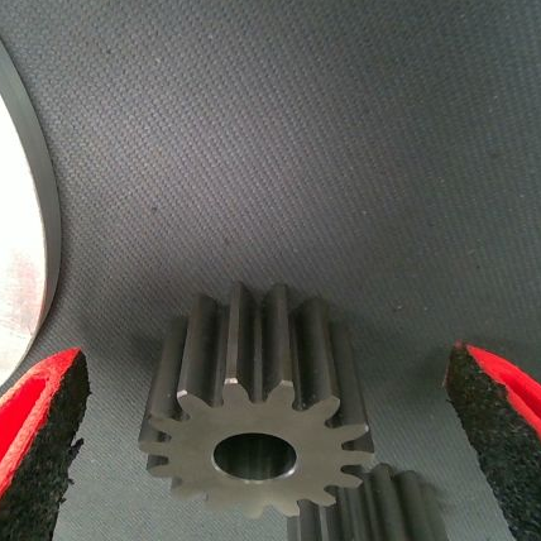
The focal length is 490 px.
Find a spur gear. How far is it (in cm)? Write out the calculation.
Position in the image: (254, 424)
Opposite edges: (155, 374), (367, 424)
Size in the image = sqrt((367 - 155)**2 + (424 - 374)**2) = 218 px
True size ~ 3.6 cm
Depth = focal length * true size / size in the image = 490 * 3.6 / 218 = 8.1 cm
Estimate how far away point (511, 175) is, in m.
0.080
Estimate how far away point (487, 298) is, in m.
0.094
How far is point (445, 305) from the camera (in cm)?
9.6
